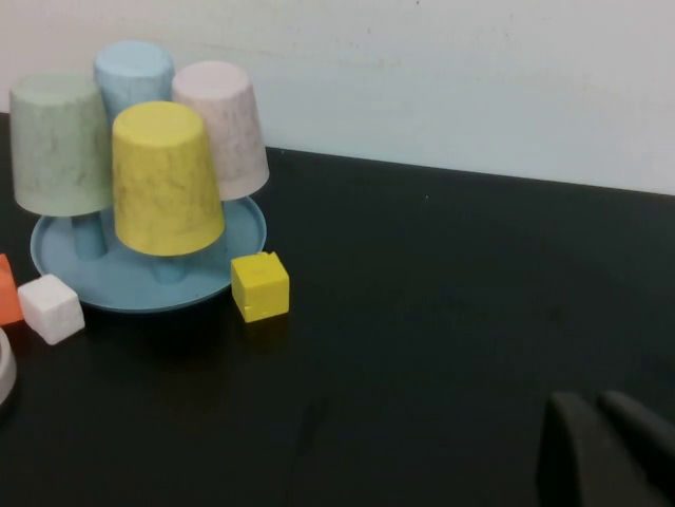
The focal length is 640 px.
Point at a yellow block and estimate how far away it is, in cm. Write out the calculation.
Location: (261, 282)
Edge pixels: (254, 254), (267, 317)
Size in the image = √((267 - 254)² + (317 - 254)²) = 64 px
Real size ≈ 4.6 cm
Depth = focal length × real size / size in the image = 640 × 4.6 / 64 = 46.0 cm
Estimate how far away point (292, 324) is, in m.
0.442
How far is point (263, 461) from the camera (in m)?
0.358
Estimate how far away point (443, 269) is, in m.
0.502
